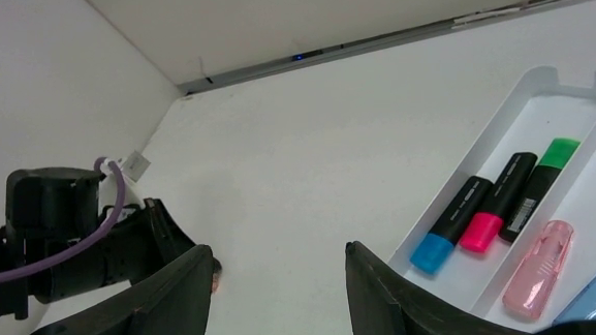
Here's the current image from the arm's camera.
To place the pink highlighter located at (535,275) at the horizontal centre of the image, should we move it left or right?
(A) right (B) left
B
Given that the blue highlighter located at (434,249) won't move, must the pink highlighter located at (535,275) go left or right to reach it?
(A) right (B) left
B
In the image, is the blue highlighter located at (434,249) up or down from the green highlighter located at (561,149)?
(A) down (B) up
A
Camera directions only: what left/right, up/down and forward/back move takes the green highlighter located at (561,149) to the pink highlighter located at (535,275)?
(A) right 4.7 cm, up 10.1 cm and back 4.1 cm (B) right 4.7 cm, down 10.1 cm and back 4.1 cm (C) left 4.7 cm, up 10.1 cm and back 4.1 cm (D) left 4.7 cm, down 10.1 cm and back 4.1 cm
D
Would the blue highlighter located at (434,249) turn out narrow enough for fingers spreading to 1 cm?
(A) Yes (B) No
B
